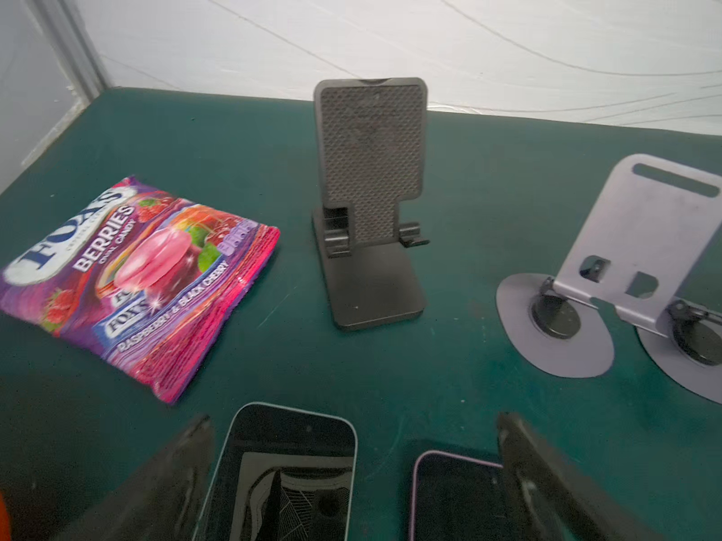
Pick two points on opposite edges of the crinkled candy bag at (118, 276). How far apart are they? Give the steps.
True size ≈ 12.1 cm
Edges: (84, 347), (161, 191)
Apparent size = sqrt((161 - 84)^2 + (347 - 191)^2) = 174 px
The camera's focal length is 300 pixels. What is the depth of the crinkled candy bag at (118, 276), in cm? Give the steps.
Depth = focal length * true size / apparent size = 300 * 12.1 / 174 = 20.9 cm
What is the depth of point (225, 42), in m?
0.382
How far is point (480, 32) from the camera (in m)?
0.370
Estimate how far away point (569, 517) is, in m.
0.066
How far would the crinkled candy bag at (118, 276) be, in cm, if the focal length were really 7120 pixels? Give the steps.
Depth = focal length * true size / apparent size = 7120 * 12.1 / 174 = 495.1 cm
